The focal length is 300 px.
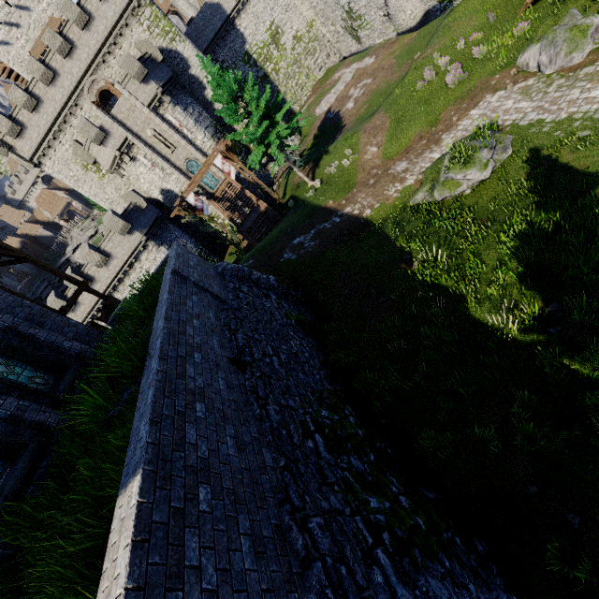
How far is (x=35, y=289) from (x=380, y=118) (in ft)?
219

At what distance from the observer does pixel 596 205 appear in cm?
862

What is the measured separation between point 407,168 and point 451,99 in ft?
16.2

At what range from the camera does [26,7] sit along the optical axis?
109 ft

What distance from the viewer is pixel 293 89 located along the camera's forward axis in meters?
41.8

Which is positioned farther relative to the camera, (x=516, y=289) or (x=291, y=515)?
(x=516, y=289)

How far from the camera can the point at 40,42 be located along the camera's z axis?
34.4 meters

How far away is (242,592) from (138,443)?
210 centimetres

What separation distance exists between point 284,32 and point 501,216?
44055 mm

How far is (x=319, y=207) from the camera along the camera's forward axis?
21.0 m

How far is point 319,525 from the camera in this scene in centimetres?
446

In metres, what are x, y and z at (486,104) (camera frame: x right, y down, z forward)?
(9.45, -9.88, 15.16)

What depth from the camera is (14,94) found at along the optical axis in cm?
2759

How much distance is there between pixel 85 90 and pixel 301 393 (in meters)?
38.2

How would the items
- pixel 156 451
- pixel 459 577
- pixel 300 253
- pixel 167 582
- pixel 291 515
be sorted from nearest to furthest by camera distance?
pixel 167 582 < pixel 156 451 < pixel 291 515 < pixel 459 577 < pixel 300 253

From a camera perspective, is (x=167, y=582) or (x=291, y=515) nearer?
(x=167, y=582)

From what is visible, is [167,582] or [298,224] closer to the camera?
[167,582]

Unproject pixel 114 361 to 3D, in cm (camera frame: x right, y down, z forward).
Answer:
(-375, 126, 607)

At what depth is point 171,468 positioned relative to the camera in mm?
3734

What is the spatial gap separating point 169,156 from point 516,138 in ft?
99.8

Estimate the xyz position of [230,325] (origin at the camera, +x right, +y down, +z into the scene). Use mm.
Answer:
(-2033, 761, 8852)

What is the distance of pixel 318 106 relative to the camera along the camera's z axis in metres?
36.5

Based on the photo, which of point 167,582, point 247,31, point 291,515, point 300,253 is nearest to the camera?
point 167,582
